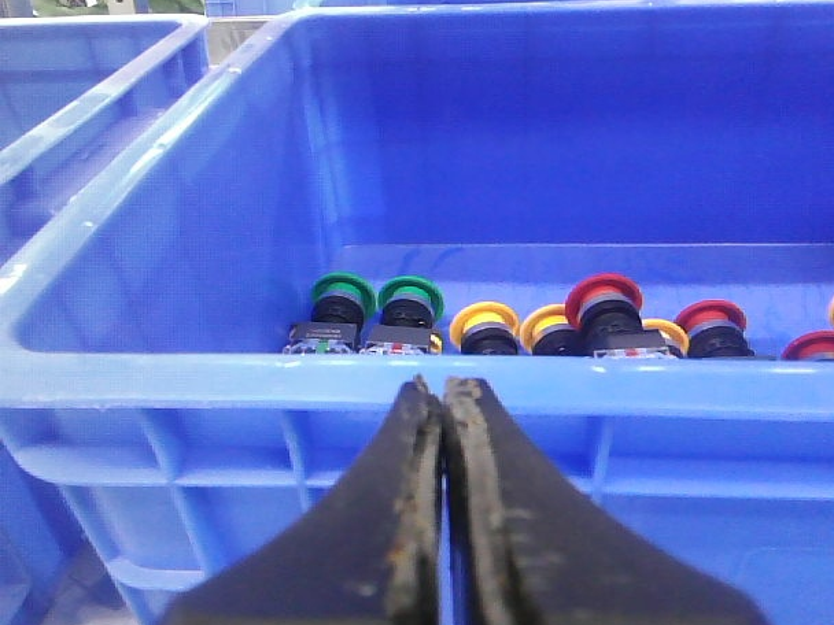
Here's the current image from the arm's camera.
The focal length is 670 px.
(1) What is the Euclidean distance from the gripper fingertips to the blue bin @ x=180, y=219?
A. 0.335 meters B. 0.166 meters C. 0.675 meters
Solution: B
